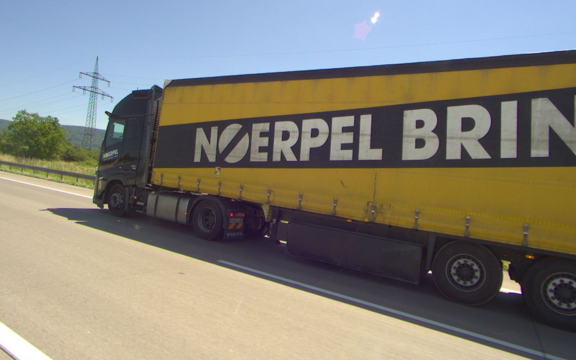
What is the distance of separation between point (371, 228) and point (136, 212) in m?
6.75

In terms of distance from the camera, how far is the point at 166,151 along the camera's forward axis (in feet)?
31.7

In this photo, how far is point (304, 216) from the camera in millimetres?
7658

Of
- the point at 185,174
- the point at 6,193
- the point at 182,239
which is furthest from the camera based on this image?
the point at 6,193

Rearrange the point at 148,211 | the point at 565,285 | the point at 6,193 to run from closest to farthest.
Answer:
the point at 565,285
the point at 148,211
the point at 6,193

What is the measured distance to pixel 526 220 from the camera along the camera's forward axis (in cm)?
528

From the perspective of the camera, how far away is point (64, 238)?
6.91 meters

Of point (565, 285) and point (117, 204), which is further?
point (117, 204)

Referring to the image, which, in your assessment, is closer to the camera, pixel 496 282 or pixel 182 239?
pixel 496 282

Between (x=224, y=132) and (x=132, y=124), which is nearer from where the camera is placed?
(x=224, y=132)

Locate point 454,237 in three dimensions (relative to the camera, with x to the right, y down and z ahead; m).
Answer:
(2.89, 0.96, 6.08)

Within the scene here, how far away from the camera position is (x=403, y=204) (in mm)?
6223

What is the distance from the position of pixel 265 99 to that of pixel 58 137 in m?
59.0

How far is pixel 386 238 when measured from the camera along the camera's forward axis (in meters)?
6.88

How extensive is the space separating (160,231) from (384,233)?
18.7ft

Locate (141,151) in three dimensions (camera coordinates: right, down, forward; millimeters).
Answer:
(-4216, -779, 10076)

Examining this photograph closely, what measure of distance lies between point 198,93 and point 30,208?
5.99 metres

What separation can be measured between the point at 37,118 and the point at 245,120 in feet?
202

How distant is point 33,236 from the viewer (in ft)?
21.9

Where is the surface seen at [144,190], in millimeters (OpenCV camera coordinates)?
(-4178, 299, 10199)

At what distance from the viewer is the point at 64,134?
57242mm

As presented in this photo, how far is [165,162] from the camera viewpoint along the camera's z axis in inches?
377

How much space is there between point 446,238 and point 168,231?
22.3 ft
